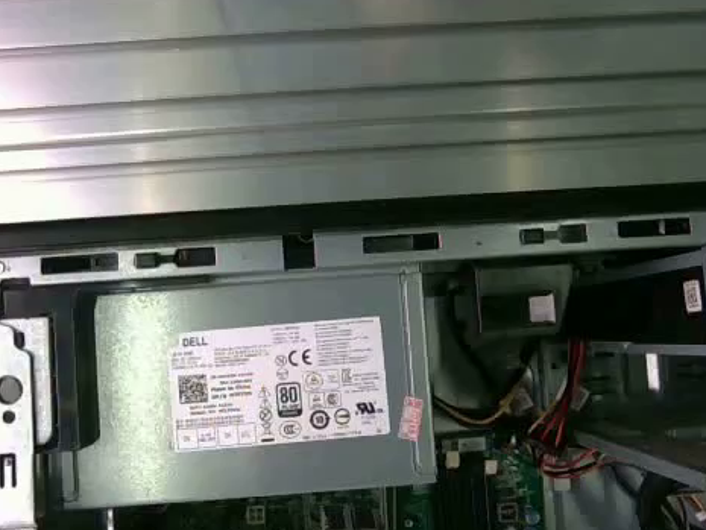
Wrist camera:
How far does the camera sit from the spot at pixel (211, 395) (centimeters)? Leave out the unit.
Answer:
20.9
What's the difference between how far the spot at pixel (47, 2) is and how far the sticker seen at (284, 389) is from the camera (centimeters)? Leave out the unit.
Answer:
16.8
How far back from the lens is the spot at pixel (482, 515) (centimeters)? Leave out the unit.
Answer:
34.6
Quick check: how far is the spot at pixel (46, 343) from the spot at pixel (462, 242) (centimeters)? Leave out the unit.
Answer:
14.7
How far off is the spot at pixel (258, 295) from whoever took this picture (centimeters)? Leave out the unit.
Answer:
21.4
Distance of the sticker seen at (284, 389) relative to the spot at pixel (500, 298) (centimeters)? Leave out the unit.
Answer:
8.6
